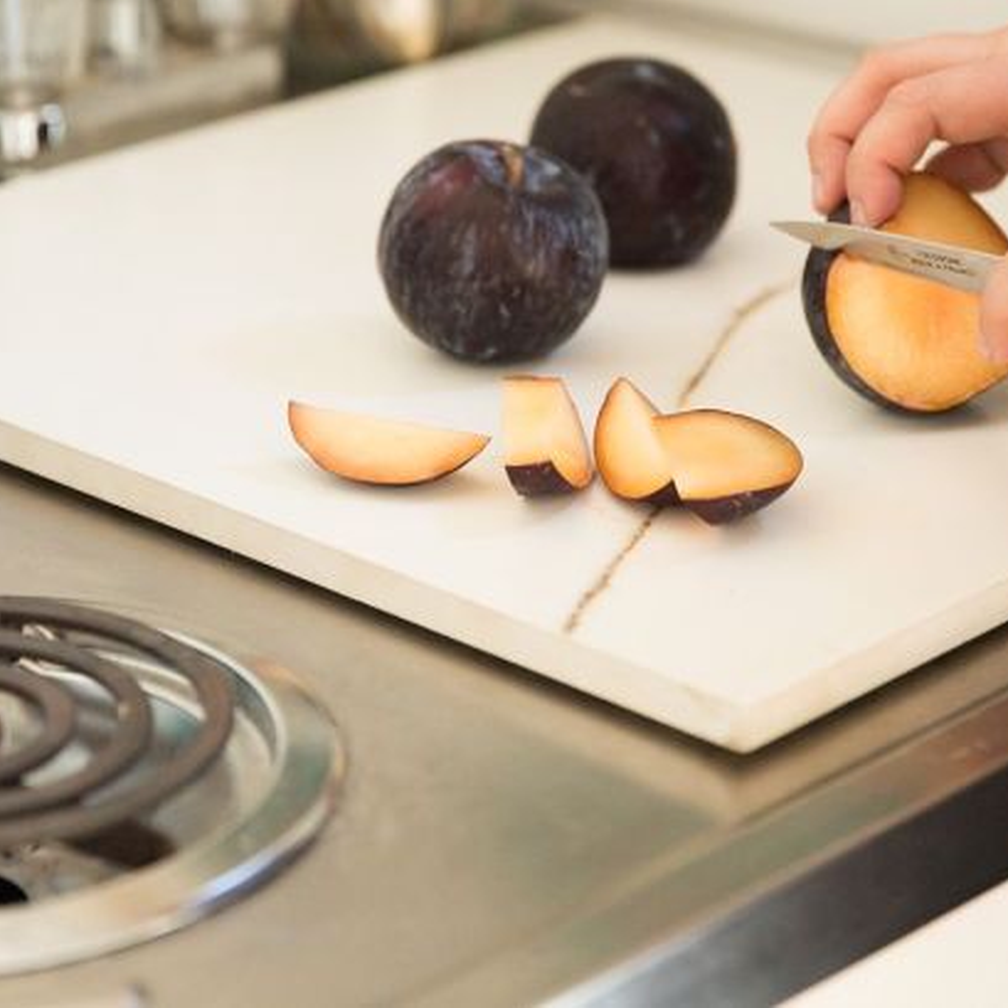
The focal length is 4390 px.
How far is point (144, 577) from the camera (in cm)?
126.8
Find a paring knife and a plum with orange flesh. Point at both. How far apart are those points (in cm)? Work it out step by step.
Paring knife: at (905, 255), depth ≈ 132.1 cm
Plum with orange flesh: at (905, 309), depth ≈ 132.4 cm
Offset across the image ≈ 1.6 cm
Depth offset = 132.4 − 132.1 = 0.3 cm
Total distance = √(offset across the image² + depth offset²) = √(1.6² + 0.3²) = 1.6 cm
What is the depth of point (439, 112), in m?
1.630
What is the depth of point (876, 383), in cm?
132.9
